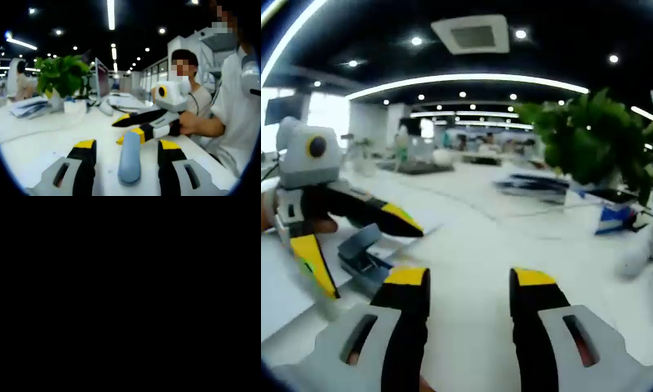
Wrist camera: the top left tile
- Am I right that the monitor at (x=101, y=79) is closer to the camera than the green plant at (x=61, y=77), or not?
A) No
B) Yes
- A
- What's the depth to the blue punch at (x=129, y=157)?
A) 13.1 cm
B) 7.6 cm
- B
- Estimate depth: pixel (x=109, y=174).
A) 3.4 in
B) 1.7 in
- A
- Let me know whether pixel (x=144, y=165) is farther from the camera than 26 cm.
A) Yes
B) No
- B
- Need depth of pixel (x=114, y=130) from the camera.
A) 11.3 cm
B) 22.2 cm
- B
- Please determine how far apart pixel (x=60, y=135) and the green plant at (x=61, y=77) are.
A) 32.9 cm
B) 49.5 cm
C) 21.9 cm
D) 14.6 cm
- C
